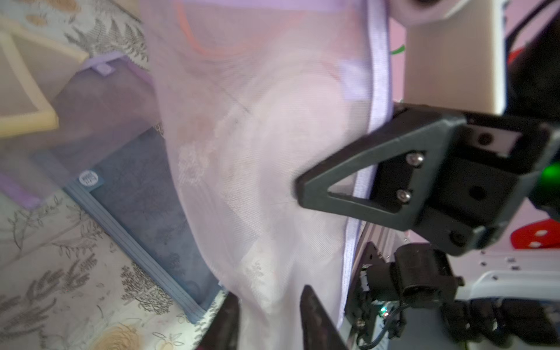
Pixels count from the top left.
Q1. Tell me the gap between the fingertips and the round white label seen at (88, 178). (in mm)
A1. 235 millimeters

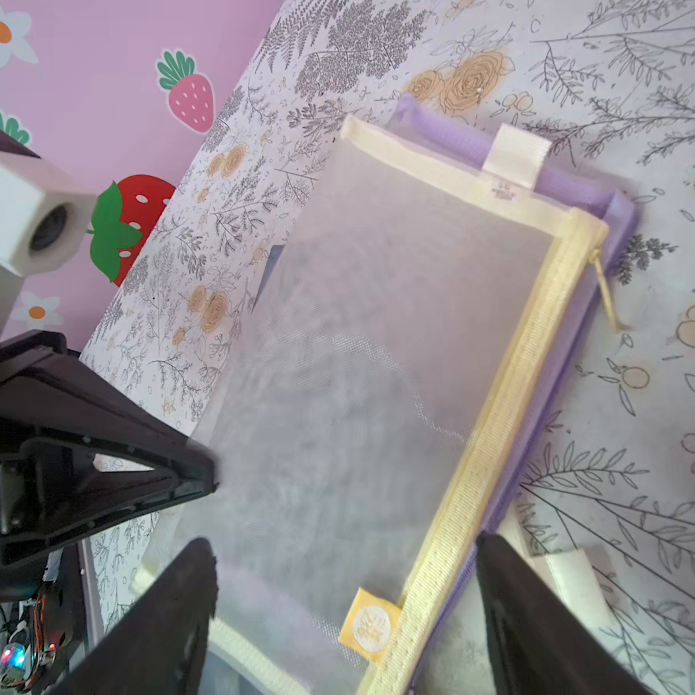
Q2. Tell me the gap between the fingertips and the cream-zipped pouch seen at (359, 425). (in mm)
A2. 79 millimeters

